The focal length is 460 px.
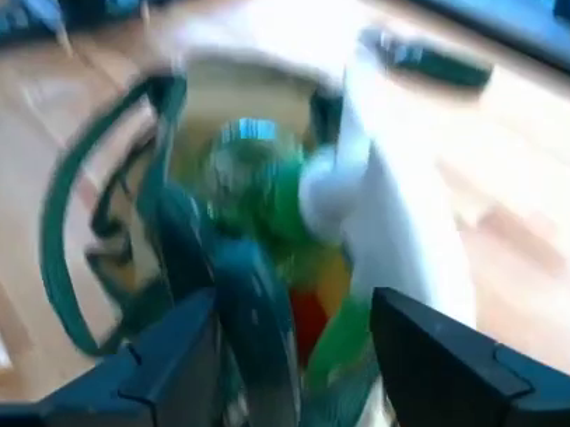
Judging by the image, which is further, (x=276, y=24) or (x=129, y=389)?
(x=276, y=24)

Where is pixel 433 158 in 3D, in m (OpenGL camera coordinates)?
(0.135, 0.050, -0.422)

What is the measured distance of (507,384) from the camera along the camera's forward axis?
6.2 centimetres

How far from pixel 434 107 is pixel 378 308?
0.423m

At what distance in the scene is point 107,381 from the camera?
0.061 m

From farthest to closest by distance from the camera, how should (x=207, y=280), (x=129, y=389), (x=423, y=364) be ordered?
(x=207, y=280) → (x=423, y=364) → (x=129, y=389)

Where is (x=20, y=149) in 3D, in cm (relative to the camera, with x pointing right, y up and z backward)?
(-23.0, 5.6, -38.3)

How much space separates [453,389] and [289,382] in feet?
0.162

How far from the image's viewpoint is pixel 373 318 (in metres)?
0.104

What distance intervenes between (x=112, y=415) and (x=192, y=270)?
72 millimetres

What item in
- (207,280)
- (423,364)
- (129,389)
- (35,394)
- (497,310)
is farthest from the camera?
(497,310)

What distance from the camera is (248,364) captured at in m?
0.109

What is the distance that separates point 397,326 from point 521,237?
1.058 ft

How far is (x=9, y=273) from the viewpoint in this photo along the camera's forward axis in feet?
0.984

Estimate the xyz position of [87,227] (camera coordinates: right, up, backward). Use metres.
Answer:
(-0.148, -0.010, -0.332)

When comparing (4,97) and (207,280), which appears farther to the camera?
(4,97)

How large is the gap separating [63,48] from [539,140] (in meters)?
0.508

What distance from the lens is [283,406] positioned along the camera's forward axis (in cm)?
11.2

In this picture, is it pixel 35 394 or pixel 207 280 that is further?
pixel 35 394

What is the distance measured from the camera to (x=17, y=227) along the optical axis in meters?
0.327

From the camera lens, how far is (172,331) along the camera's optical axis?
0.079 m

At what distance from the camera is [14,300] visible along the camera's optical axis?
0.942 feet

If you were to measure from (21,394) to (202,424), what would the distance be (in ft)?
0.732
